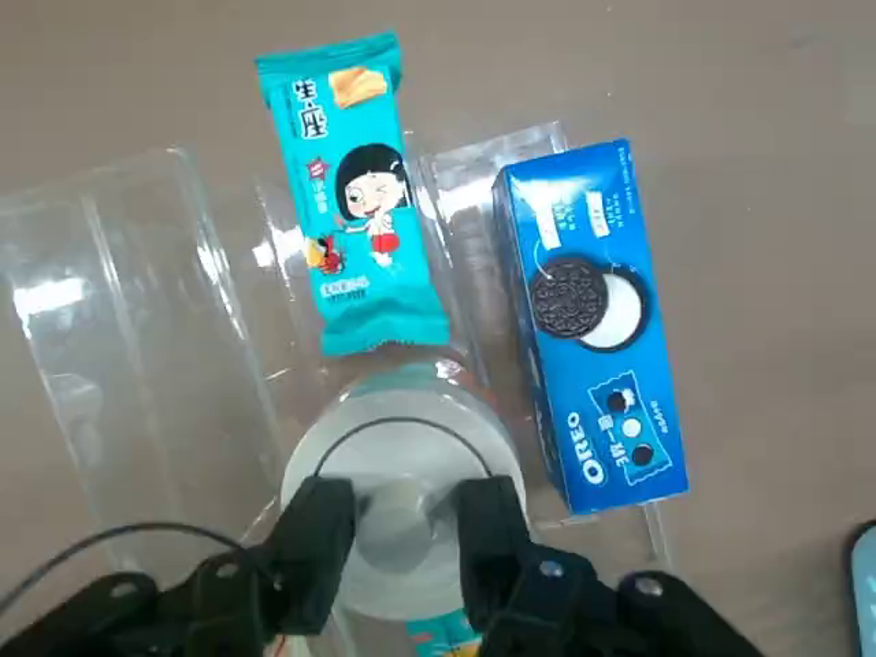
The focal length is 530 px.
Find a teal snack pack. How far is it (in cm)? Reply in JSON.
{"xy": [330, 95], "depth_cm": 20.1}
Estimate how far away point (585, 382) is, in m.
0.26
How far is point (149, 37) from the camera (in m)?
0.31
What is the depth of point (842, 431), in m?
0.35
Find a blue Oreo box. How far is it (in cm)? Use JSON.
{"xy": [576, 259], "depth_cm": 24.9}
